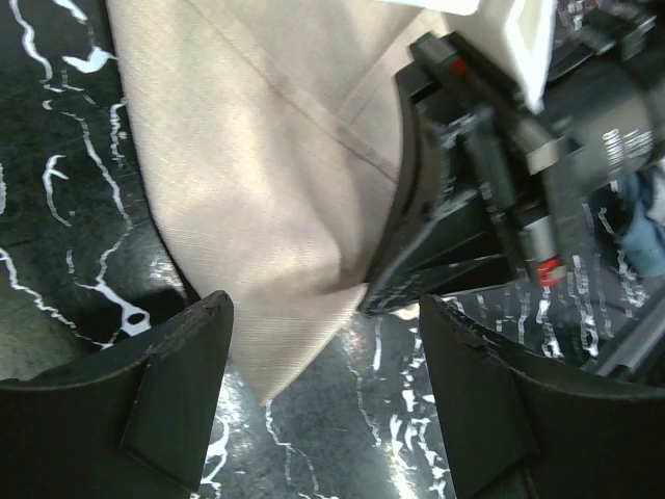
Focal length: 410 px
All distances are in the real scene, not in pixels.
[INFO] Euclidean distance the spot at pixel <212, 95> to the spot at pixel <231, 315>: 10.2 cm
[INFO] the spot at pixel <301, 460> depth (from camera): 20.9 cm
[INFO] measured depth of the spot at pixel <92, 112>: 16.3 cm
[INFO] the spot at pixel <212, 95> vs the spot at pixel <231, 315> depth delta: 3.6 cm
[INFO] measured depth of the spot at pixel <388, 377>: 24.2 cm
[INFO] the spot at pixel <318, 75> camera range: 21.5 cm
[INFO] the spot at pixel <92, 112> to the spot at pixel <388, 377> dist: 20.1 cm
